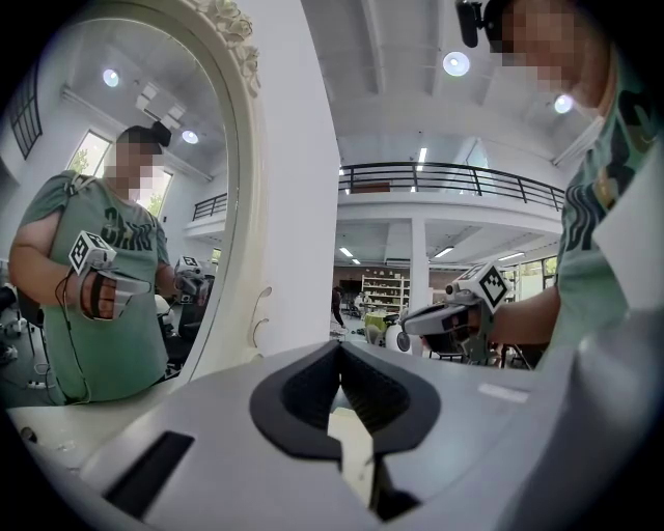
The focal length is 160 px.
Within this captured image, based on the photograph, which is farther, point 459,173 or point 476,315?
point 459,173

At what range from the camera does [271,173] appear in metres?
0.302

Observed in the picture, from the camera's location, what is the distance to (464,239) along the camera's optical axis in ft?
10.129

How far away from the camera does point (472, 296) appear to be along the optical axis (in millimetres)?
210

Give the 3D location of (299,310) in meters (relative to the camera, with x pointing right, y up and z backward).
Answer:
(-0.112, -0.147, -0.485)

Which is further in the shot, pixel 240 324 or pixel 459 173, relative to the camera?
pixel 459 173

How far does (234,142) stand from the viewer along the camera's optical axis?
0.205 m

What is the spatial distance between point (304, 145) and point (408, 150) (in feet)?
15.666

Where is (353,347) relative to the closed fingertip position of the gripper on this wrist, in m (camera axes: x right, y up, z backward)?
(0.004, -0.001, 0.015)

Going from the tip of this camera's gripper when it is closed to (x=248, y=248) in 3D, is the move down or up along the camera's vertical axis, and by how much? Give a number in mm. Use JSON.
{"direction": "up", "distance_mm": 80}

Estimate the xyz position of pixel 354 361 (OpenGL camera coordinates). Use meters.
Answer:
(0.013, -0.061, -0.090)

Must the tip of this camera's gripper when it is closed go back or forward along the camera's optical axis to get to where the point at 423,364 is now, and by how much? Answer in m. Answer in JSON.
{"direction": "back", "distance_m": 0.044}

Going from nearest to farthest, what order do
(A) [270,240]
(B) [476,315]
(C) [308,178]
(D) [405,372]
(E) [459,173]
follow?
(D) [405,372] < (B) [476,315] < (A) [270,240] < (C) [308,178] < (E) [459,173]

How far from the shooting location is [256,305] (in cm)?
26.1

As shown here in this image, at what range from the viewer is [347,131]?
345.5 centimetres

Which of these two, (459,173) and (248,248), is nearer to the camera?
(248,248)

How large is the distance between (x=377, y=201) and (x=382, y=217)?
29.3cm

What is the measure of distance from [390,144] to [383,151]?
0.309 metres

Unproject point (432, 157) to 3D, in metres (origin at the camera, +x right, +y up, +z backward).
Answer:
(2.789, 3.084, -3.525)

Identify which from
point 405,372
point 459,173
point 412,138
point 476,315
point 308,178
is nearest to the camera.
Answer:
point 405,372

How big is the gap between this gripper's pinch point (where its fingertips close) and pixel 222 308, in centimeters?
20.3

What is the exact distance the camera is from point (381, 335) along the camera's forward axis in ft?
4.464

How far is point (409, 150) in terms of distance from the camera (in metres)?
3.595

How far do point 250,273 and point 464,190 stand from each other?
3.796 metres

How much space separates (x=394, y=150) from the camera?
3712 millimetres

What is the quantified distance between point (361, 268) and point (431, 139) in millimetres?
4777

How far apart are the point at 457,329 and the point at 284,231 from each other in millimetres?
425
